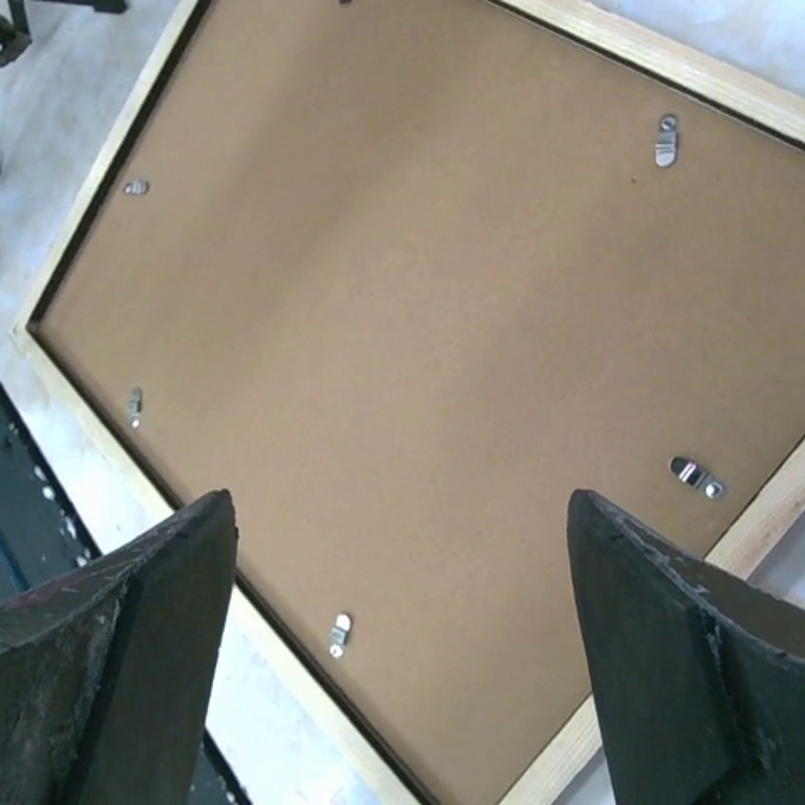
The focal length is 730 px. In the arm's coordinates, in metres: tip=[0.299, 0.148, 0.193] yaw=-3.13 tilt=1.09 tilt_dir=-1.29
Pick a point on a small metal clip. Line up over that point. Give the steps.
Small metal clip: pixel (664, 146)
Going straight down, the gripper lands at: (599, 514)
Offset right in the picture: about 0.038 m
Offset up in the picture: about 0.152 m
Picture right, in the arm's axes = (cos(yaw), sin(yaw)) = (cos(-3.13), sin(-3.13)) = (-1.000, -0.012)
Picture up, in the arm's axes = (-sin(yaw), cos(yaw)) = (0.012, -1.000)
Move = offset right * picture right + offset up * picture up = 0.038 * (-1.000, -0.012) + 0.152 * (0.012, -1.000) = (-0.036, -0.152) m
Target = tip + move = (0.299, 0.148) + (-0.036, -0.152) = (0.263, -0.004) m
Length of the move = sqrt((-0.036)^2 + (-0.152)^2) = 0.156 m
Lined up already (within 0.02 m)? 0.156 >= 0.02, so no
